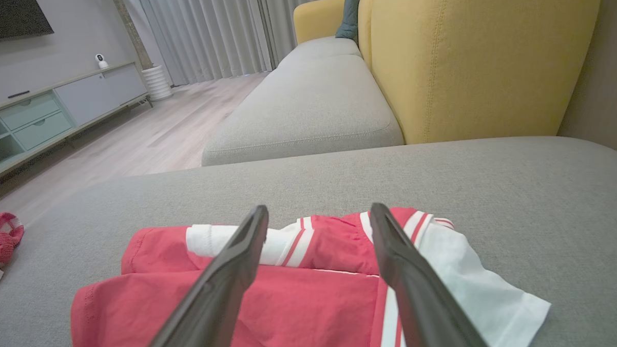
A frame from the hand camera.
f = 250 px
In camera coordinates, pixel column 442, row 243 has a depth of 21 centimeters.
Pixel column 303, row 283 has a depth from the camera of 20 centimeters.
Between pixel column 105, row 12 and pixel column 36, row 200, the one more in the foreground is pixel column 36, row 200.
